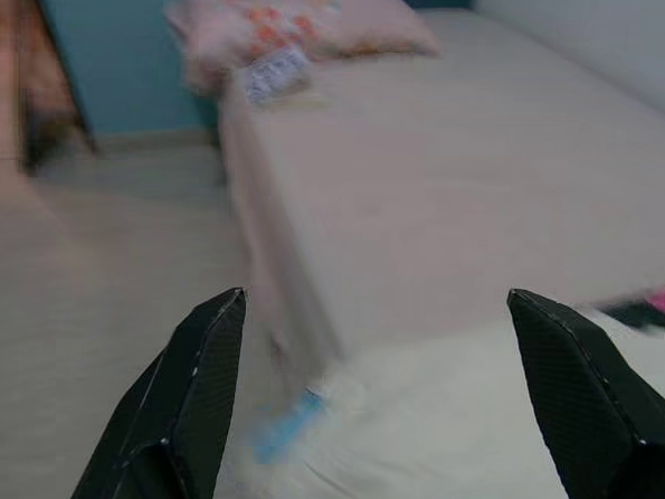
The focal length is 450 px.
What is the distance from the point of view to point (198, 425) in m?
0.078

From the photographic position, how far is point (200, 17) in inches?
39.79

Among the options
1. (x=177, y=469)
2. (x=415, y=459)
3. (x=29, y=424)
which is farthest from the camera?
(x=29, y=424)

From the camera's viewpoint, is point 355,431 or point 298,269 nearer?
point 355,431

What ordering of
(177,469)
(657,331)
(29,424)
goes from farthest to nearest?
(29,424)
(657,331)
(177,469)

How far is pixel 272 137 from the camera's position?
78.7 cm

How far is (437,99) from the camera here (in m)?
0.897

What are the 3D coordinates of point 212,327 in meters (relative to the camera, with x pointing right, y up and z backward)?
(-0.023, -0.015, -0.089)

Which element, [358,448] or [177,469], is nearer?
[177,469]

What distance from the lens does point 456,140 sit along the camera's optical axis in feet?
2.596

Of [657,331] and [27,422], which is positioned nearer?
[657,331]

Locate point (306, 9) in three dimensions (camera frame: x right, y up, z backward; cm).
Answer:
(-5.7, 53.5, -101.1)

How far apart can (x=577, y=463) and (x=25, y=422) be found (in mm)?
1042

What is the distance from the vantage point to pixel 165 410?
0.071 metres

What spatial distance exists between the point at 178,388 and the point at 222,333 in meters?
0.019

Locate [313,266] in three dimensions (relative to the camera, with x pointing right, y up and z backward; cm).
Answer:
(-2.2, -2.0, -54.0)

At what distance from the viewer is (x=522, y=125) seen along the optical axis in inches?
32.94

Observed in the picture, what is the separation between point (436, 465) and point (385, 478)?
4.1 centimetres

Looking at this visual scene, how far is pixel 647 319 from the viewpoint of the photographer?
478 millimetres

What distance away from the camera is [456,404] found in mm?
393

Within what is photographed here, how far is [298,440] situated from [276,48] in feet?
2.816
